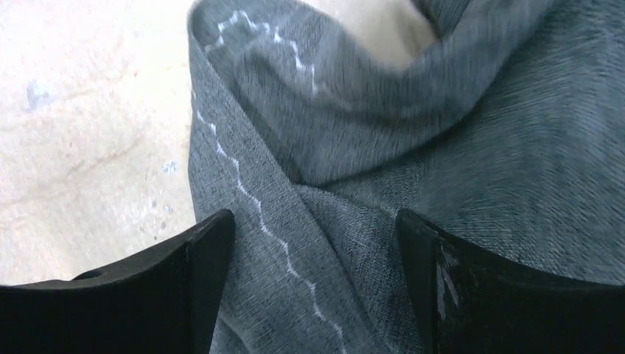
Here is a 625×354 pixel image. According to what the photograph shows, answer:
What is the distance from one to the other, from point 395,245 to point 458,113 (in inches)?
2.65

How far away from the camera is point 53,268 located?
0.173 m

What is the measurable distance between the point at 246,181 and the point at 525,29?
0.137 metres

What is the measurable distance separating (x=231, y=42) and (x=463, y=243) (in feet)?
0.494

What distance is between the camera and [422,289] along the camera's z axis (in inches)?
4.48

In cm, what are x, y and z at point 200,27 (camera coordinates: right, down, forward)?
(-6.5, -8.5, 17.5)

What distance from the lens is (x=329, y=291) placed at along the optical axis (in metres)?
0.140

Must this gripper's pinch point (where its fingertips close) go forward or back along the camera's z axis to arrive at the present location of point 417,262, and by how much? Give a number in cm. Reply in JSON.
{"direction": "back", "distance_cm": 3.1}

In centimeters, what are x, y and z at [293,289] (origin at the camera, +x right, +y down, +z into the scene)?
(-1.1, 4.7, 14.0)

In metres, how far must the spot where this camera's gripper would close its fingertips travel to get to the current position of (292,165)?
0.029

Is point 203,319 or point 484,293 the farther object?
point 203,319

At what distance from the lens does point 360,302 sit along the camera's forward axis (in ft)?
0.462

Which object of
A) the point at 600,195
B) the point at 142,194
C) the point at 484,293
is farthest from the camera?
the point at 142,194

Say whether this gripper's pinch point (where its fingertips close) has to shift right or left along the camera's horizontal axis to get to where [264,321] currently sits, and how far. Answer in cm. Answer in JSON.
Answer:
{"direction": "left", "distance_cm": 2.2}

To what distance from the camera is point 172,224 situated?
17.7 cm

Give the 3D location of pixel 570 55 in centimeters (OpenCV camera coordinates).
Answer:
(10.7, -5.4, 13.5)

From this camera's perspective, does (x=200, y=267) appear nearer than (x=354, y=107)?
Yes

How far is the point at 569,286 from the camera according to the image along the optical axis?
61 mm

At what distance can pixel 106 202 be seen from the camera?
17.7 cm

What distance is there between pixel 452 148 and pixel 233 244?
4.40 inches

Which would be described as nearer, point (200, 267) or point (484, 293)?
point (484, 293)

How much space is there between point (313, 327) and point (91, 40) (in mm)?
199

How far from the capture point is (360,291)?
0.141m

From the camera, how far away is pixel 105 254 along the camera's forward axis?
175 millimetres

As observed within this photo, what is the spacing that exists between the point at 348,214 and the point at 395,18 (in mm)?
127

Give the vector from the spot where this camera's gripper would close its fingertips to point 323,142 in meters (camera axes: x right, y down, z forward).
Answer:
(0.004, -0.035, 0.009)

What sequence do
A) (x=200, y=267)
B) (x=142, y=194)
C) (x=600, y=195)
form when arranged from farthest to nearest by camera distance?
(x=142, y=194) → (x=600, y=195) → (x=200, y=267)
